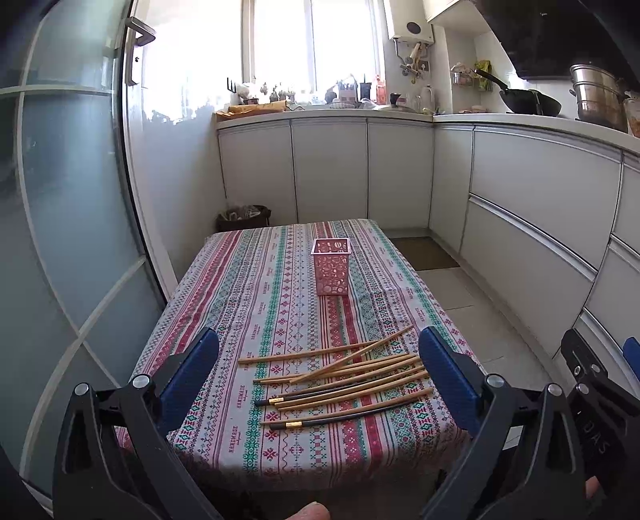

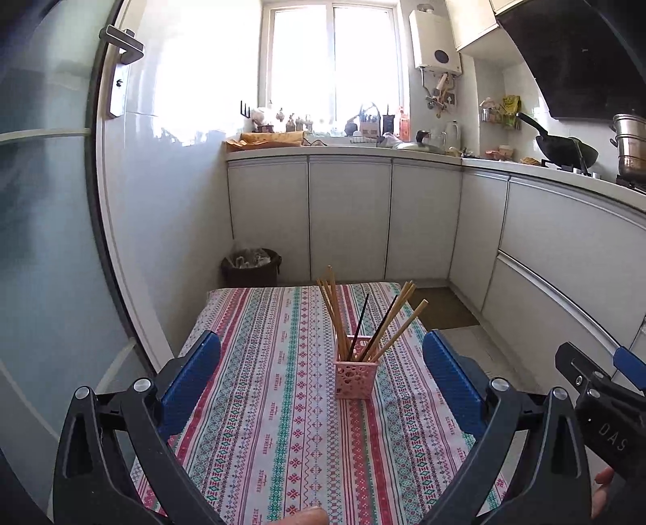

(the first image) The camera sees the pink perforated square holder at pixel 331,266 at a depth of 18.9 inches.
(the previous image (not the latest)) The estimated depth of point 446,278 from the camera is 42.4 inches.
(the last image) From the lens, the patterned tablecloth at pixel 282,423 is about 14.0 inches away.
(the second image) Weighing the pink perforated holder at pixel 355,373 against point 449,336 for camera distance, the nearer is the pink perforated holder at pixel 355,373.
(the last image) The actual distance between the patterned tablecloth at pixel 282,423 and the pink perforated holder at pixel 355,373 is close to 6.1 inches.
